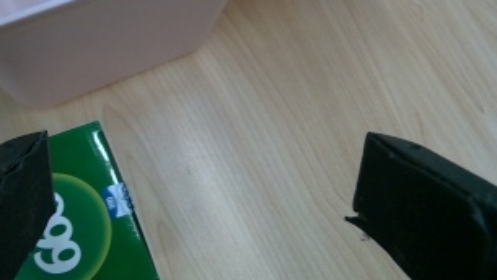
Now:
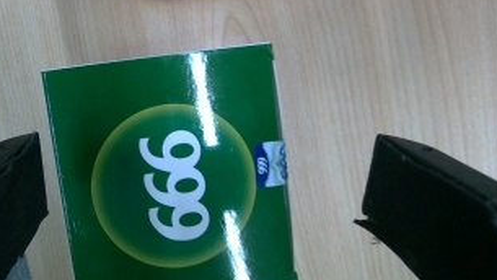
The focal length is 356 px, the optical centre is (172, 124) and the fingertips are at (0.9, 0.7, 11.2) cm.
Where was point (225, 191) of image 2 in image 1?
[88, 227]
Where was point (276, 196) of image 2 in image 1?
[125, 222]
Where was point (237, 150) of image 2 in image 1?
[89, 196]
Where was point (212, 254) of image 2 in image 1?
[90, 276]
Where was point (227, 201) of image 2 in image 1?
[90, 234]
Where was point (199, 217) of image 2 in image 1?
[72, 251]
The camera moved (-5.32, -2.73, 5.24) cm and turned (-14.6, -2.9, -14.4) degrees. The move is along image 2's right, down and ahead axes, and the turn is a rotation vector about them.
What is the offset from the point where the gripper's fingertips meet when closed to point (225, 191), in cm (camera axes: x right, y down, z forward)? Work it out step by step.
Match in image 1: (88, 227)
Lens distortion: small
Corrected for the turn = (88, 227) rotated by (14.6, 2.9, 14.4) degrees = (98, 113)
Parallax in x = 98 - 225 = -127 px
Pixels from centre = 98 - 172 = -74 px
Depth = (focal length * move right - pixels from centre * move ahead) / parallax = (356 * (-5.32) - (-74) * 5.24) / (-127) = (-1893.92 - (-387.76)) / (-127) = -1506.16 / (-127) = 11.9 cm
Right of the camera = (x - centre x) * depth / focal length = (225 - 172) * 11.9 / 356 = 1.8 cm
Down from the camera = (y - centre y) * depth / focal length = (191 - 124) * 11.9 / 356 = 2.2 cm
From the fingertips = (right, down, depth) - fingertips = (1.8, 2.2, 11.9) - (0.9, 0.7, 11.2) = (0.9, 1.5, 0.7) cm
Between the fingers? maybe
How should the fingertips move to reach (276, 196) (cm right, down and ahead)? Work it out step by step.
Match in image 1: (125, 222)
Lens distortion: small
Corrected for the turn = (125, 222) rotated by (14.6, 2.9, 14.4) degrees = (133, 118)
Parallax in x = 133 - 276 = -143 px
Pixels from centre = 133 - 172 = -39 px
Depth = (focal length * move right - pixels from centre * move ahead) / parallax = (356 * (-5.32) - (-39) * 5.24) / (-143) = (-1893.92 - (-204.36)) / (-143) = -1689.56 / (-143) = 11.8 cm
Right of the camera = (x - centre x) * depth / focal length = (276 - 172) * 11.8 / 356 = 3.4 cm
Down from the camera = (y - centre y) * depth / focal length = (196 - 124) * 11.8 / 356 = 2.4 cm
From the fingertips = (right, down, depth) - fingertips = (3.4, 2.4, 11.8) - (0.9, 0.7, 11.2) = (2.5, 1.7, 0.6) cm
Between the fingers? maybe
